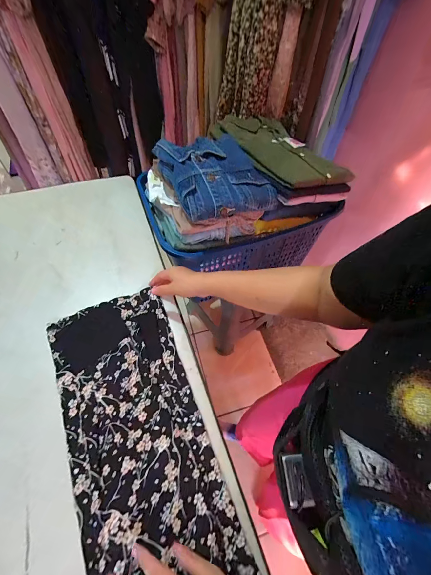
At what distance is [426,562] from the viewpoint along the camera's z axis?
0.17 metres

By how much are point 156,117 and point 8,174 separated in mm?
942

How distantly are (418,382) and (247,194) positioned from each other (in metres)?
0.49

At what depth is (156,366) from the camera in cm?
48.2

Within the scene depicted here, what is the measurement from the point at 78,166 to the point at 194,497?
139.0cm

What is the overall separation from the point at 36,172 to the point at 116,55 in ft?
1.94

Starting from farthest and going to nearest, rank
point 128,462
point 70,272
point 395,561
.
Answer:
1. point 70,272
2. point 128,462
3. point 395,561

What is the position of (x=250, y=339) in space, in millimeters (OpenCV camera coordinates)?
(166, 248, 1250)

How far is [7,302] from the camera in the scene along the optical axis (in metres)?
0.55

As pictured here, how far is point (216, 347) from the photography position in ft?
4.03

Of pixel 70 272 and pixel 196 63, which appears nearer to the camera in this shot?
pixel 70 272

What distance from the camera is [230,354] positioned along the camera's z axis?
1.24m

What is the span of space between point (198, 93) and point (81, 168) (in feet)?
2.15

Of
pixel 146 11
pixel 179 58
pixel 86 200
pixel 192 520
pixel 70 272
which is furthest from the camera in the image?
pixel 179 58

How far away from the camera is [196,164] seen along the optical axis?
613mm

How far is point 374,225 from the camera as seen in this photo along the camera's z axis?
44.03 inches

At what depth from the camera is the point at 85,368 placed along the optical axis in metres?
0.47

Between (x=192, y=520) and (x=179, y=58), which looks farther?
(x=179, y=58)

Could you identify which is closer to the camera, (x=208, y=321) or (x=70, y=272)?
(x=70, y=272)

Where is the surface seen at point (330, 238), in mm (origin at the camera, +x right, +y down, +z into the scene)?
(530, -228, 1202)

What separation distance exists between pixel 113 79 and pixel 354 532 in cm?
140.8

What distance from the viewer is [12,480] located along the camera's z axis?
0.39 metres

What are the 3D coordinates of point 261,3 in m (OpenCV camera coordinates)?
(0.107, -0.656, 0.603)
